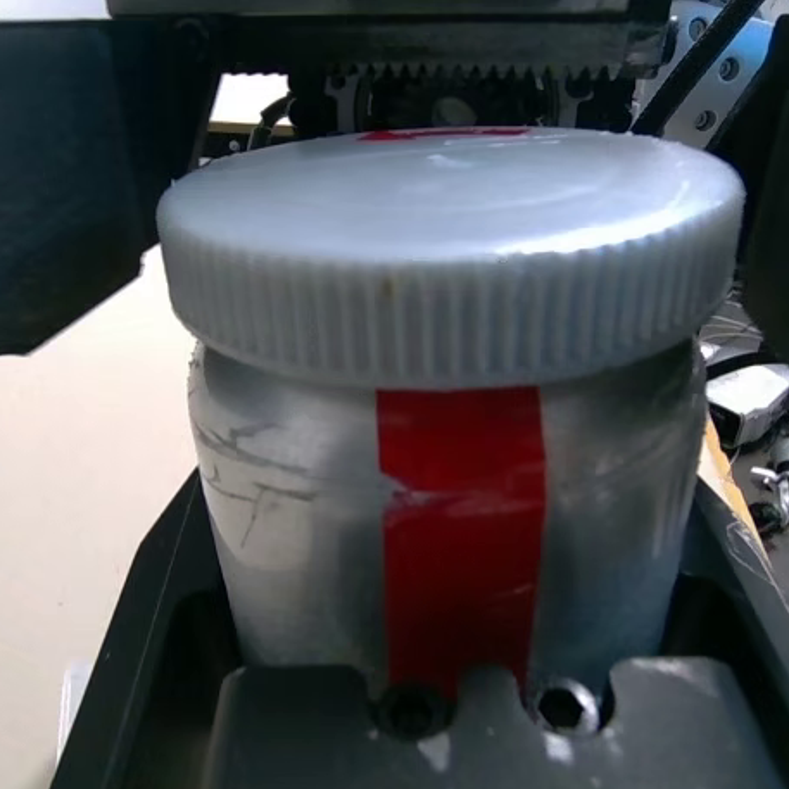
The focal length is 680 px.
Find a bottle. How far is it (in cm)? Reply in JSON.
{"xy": [451, 499], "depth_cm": 6.3}
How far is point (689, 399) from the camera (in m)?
0.069
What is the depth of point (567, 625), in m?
0.072
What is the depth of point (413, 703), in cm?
6.1
